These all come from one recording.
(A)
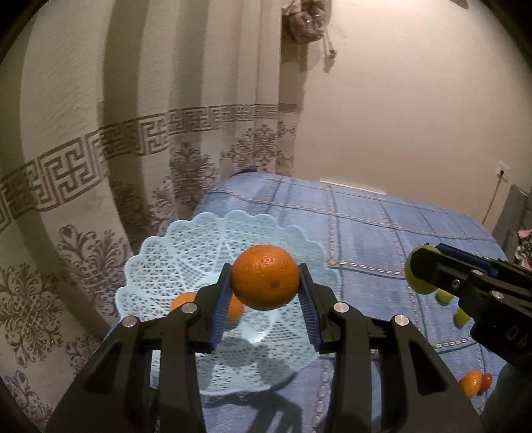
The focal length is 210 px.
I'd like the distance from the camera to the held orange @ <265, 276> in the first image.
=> 9.9 cm.
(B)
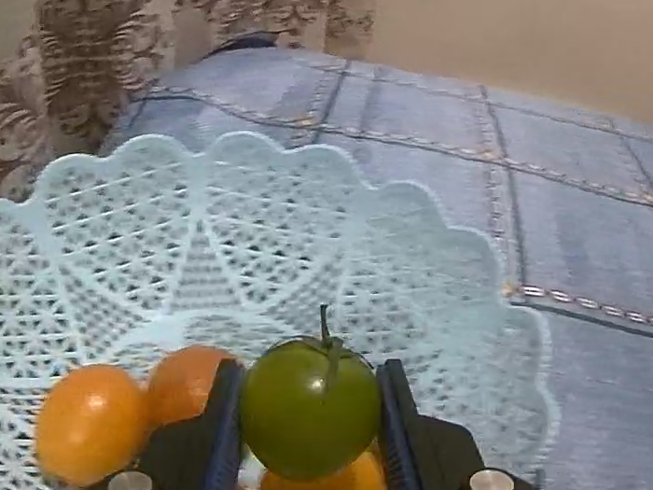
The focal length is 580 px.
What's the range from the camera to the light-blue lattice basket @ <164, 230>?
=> 25.1 cm.
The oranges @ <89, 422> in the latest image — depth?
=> 16.2 cm.
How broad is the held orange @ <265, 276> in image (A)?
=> 3.6 cm.
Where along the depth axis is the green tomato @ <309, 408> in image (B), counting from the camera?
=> 10.2 cm.
